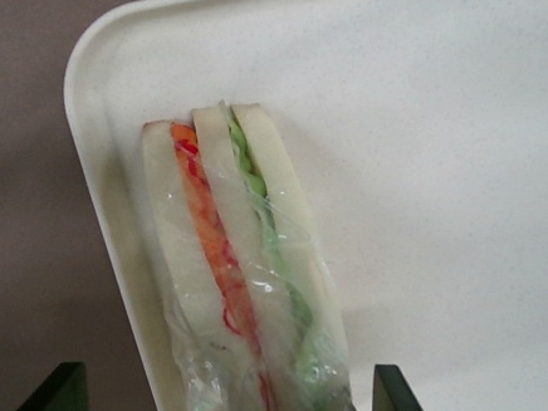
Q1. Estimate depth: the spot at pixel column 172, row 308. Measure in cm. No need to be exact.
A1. 16

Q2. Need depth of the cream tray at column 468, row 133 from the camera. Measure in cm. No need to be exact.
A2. 19

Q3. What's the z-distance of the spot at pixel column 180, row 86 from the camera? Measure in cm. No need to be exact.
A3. 19

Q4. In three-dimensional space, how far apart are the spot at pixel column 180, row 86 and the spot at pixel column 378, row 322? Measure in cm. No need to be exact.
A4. 13

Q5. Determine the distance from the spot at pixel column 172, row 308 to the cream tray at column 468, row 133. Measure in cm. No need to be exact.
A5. 13

